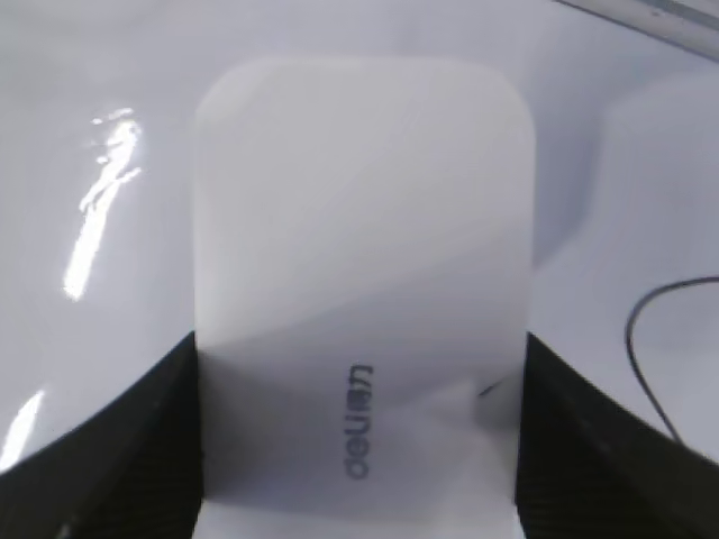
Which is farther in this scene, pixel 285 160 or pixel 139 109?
pixel 139 109

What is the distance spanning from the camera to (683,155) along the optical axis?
0.204 m

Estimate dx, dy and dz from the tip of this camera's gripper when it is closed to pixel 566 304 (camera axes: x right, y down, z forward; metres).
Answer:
(0.082, -0.003, 0.097)

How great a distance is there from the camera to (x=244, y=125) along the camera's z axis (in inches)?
3.77

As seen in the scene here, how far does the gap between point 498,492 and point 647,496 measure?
4.8 centimetres

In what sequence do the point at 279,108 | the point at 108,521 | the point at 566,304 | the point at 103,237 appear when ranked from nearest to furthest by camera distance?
1. the point at 108,521
2. the point at 279,108
3. the point at 566,304
4. the point at 103,237

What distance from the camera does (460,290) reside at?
0.099 metres

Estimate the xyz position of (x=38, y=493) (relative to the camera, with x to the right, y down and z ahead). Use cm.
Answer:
(-3.7, 2.8, 6.4)

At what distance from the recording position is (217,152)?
9.6 cm

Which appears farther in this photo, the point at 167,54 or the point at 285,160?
the point at 167,54

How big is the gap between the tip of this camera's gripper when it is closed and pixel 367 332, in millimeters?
23

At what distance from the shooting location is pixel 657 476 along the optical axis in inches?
2.70

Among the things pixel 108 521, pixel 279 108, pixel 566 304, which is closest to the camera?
pixel 108 521

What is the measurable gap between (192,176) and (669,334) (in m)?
0.200

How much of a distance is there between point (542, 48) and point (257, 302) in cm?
15.9

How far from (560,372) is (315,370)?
44 mm

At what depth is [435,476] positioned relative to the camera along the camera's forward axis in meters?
0.107

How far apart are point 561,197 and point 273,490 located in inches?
6.12

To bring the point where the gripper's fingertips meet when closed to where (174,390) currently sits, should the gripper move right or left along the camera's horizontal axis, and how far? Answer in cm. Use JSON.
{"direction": "left", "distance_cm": 2.9}

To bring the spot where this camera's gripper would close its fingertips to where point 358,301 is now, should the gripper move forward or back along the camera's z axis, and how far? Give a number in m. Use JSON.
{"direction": "back", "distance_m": 0.022}

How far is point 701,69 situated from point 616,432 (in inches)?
6.79

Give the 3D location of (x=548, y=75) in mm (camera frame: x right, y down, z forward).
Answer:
(69, -64, 206)

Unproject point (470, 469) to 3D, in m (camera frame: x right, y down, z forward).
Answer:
(0.021, 0.042, 0.106)

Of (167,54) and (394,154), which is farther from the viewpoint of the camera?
(167,54)

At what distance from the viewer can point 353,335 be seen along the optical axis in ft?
0.329

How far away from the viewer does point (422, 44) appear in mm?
210

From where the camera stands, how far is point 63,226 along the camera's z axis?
24.3 cm
